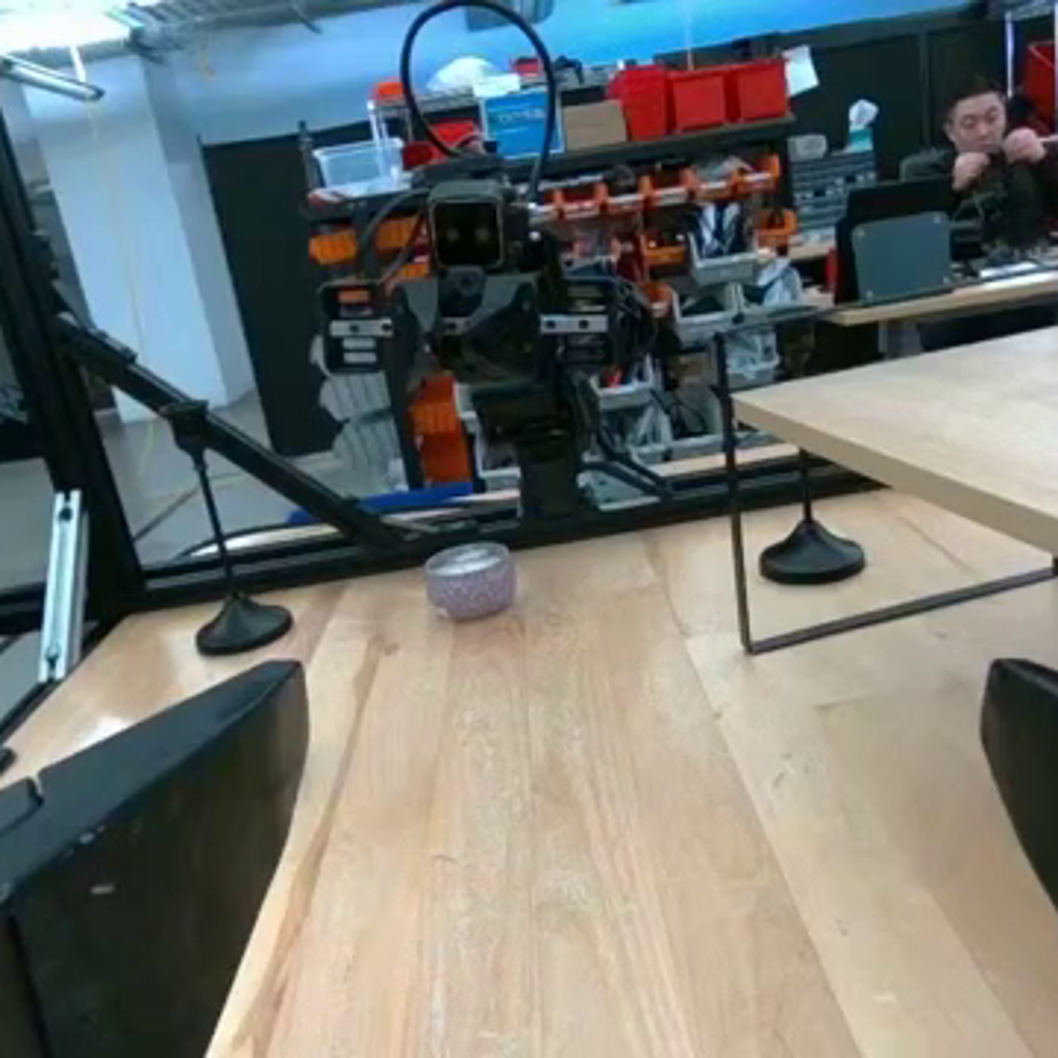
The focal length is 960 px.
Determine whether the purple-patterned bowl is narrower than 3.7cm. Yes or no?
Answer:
no
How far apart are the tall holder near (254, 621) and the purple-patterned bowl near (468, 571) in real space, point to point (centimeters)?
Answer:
16.8cm
